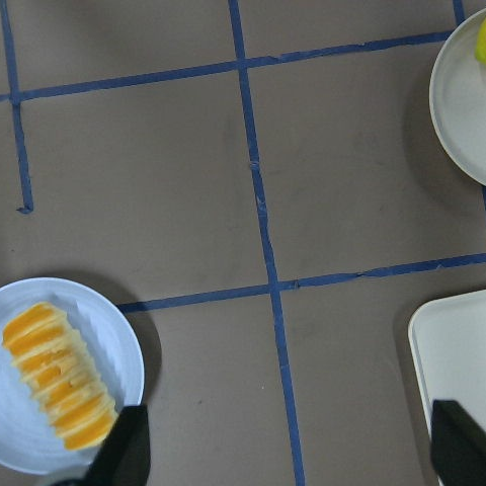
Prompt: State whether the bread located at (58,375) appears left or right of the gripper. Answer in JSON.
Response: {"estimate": "left"}

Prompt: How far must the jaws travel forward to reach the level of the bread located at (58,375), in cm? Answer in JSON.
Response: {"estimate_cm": 28.3}

